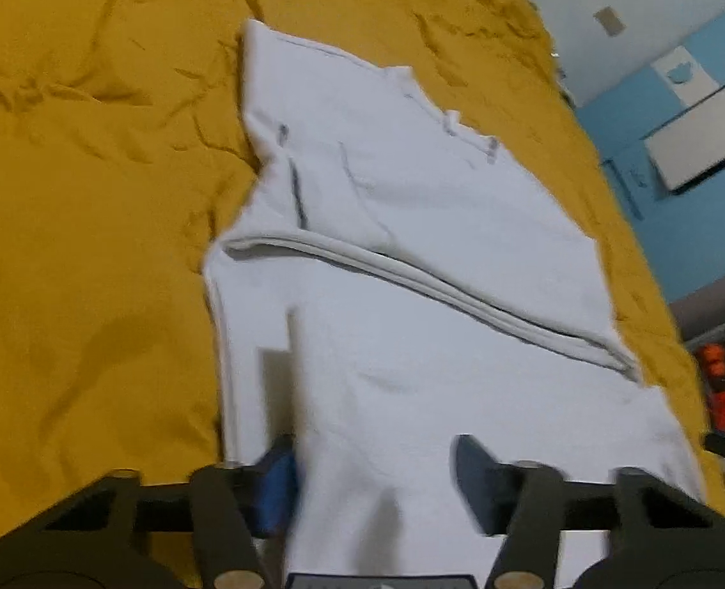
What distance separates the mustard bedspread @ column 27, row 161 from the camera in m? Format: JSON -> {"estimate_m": 0.167}
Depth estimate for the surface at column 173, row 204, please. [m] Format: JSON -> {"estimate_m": 0.208}
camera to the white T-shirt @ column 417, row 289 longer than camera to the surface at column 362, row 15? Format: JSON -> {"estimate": false}
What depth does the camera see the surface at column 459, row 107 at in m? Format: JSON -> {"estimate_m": 0.554}
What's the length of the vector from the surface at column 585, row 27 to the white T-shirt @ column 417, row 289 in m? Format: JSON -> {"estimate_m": 2.166}
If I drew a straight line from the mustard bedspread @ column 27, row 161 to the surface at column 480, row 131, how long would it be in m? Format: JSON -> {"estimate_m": 0.502}
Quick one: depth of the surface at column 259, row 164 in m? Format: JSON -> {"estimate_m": 0.271}
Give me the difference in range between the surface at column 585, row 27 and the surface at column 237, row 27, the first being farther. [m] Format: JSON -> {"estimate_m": 1.444}
